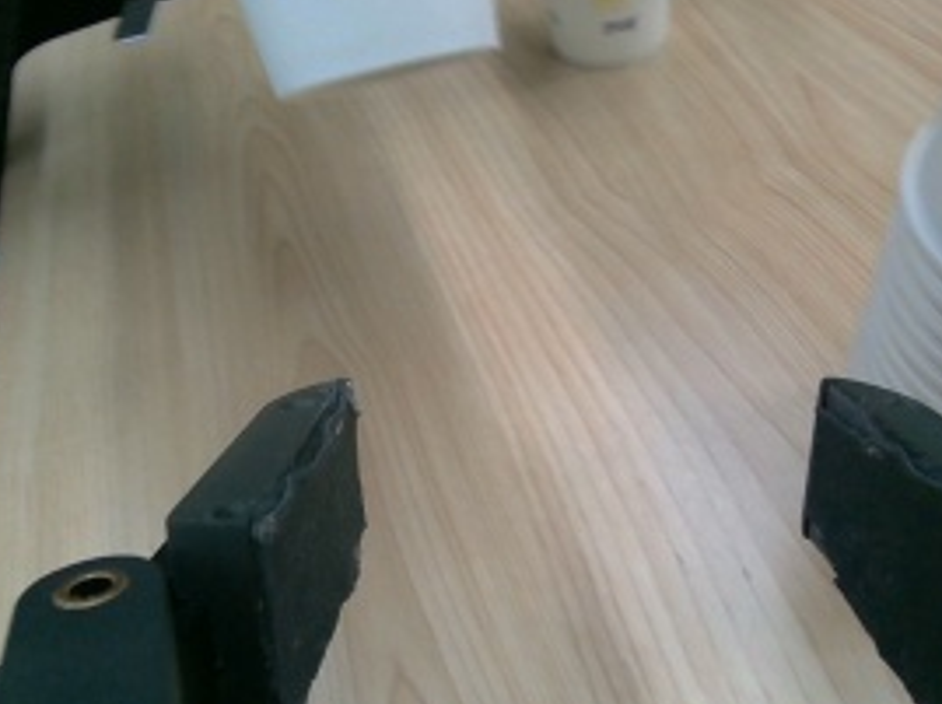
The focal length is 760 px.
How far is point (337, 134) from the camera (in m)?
0.34
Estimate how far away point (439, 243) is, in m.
0.29
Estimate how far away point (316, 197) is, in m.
0.32
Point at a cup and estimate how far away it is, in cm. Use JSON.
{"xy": [614, 15], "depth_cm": 32.2}
